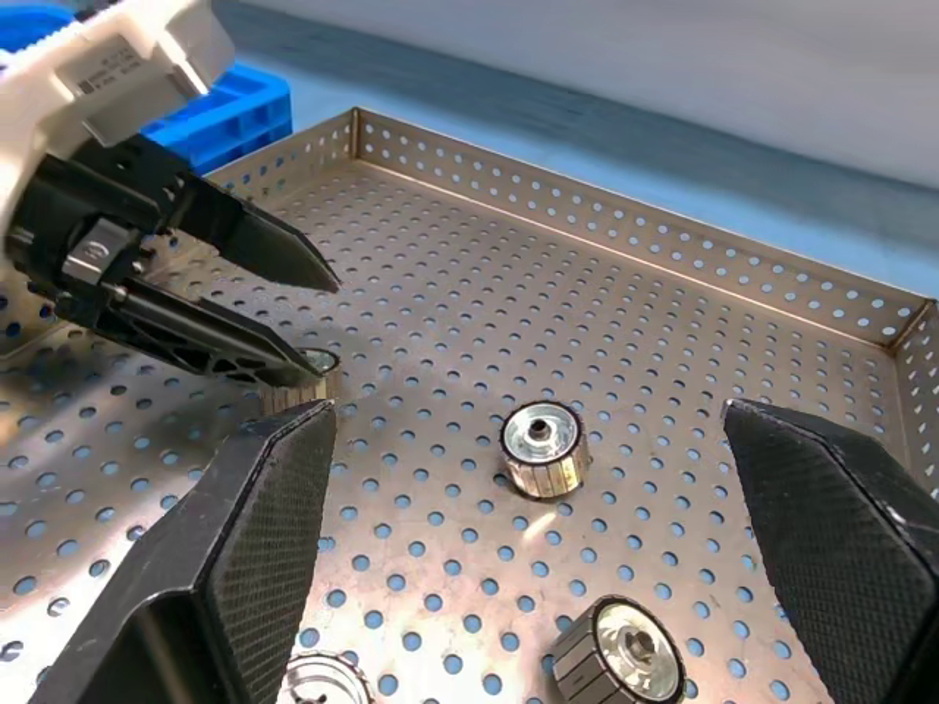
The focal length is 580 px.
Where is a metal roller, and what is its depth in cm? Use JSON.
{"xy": [543, 436], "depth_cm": 23.0}
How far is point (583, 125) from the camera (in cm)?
54.3
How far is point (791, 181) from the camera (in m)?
0.51
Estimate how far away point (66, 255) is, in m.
0.17
